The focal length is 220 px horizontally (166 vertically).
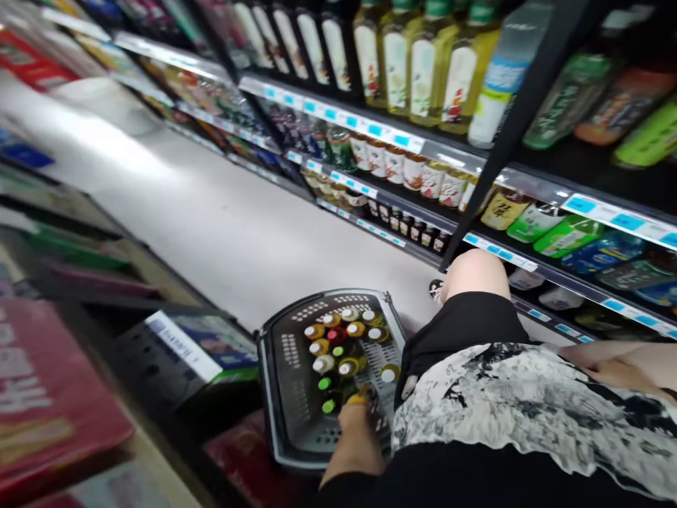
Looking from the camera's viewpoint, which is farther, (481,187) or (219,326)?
(219,326)

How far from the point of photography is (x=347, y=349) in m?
0.78

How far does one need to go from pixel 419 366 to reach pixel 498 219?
0.53m

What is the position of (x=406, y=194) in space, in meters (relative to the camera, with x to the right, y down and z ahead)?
(0.231, -0.271, 0.727)

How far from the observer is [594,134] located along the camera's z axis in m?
0.30

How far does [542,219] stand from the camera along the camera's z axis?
0.43 metres

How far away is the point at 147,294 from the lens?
1.23 meters

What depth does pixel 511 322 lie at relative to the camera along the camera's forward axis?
1.292 feet

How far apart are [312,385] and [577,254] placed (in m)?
0.92

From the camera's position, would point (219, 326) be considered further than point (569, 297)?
Yes

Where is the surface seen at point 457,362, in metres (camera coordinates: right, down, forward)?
(0.206, 0.256, 0.355)

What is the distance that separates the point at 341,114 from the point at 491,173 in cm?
41.9

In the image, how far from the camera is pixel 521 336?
0.39 m

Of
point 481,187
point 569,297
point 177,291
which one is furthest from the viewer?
point 177,291

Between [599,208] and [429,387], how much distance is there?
1.620ft

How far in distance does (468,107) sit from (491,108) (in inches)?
2.31

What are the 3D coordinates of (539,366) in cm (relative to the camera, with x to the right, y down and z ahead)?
(30.4, 23.3, 27.2)

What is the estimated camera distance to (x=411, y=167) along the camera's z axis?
62.4 cm

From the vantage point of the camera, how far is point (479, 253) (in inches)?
20.08

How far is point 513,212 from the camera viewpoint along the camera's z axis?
475 mm

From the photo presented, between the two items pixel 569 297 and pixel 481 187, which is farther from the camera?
pixel 569 297

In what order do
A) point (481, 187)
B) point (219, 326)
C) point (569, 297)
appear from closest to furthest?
point (481, 187)
point (569, 297)
point (219, 326)

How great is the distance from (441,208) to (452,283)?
0.34 metres
